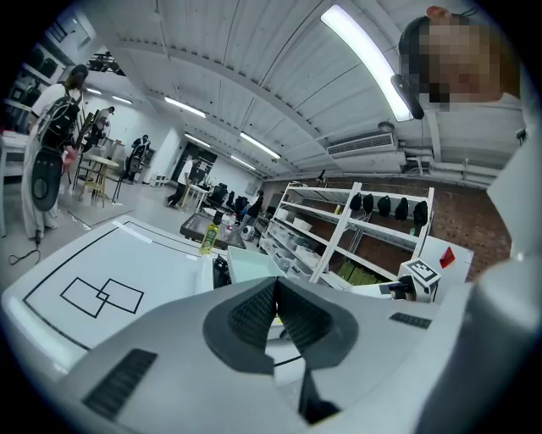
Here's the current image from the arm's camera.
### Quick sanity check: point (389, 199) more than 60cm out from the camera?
yes

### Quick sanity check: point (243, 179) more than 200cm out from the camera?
yes

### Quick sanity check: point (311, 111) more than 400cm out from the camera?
no

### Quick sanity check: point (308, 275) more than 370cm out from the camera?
no

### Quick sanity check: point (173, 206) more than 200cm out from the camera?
yes

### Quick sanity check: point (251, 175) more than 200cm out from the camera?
yes

